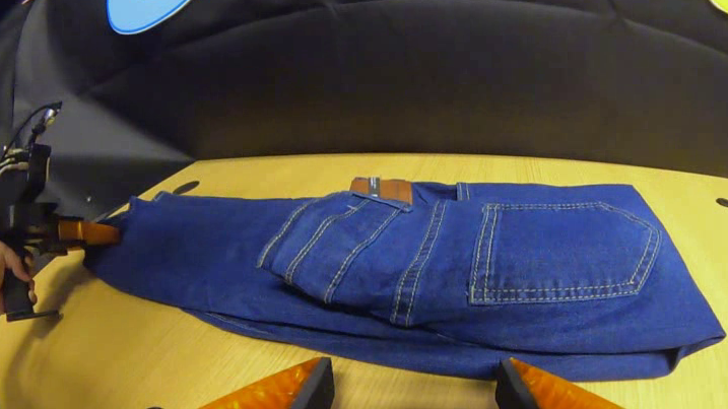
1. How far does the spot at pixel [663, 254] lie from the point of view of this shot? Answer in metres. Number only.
0.143
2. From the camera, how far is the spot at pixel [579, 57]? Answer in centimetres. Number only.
27.3
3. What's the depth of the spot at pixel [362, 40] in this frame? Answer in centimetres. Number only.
35.7
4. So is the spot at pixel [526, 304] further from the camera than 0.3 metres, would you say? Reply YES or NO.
NO
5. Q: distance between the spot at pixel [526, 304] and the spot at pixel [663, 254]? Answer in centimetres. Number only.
10.9
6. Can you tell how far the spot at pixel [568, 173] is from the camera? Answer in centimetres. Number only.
35.1
